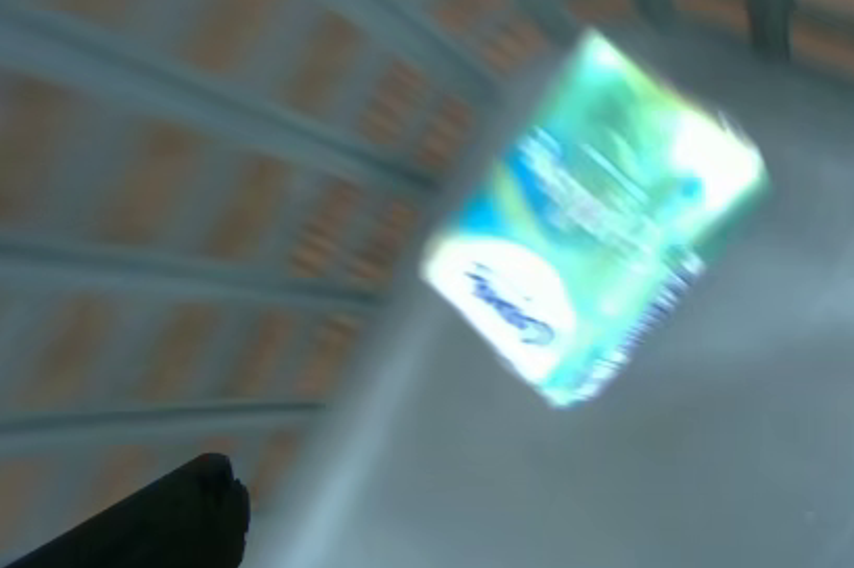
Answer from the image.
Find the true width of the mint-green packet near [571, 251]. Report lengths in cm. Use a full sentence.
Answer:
The span of the mint-green packet near [571, 251] from edge to edge is 7.7 cm.
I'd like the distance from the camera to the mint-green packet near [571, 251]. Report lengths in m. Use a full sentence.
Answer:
The mint-green packet near [571, 251] has a depth from the camera of 0.167 m.
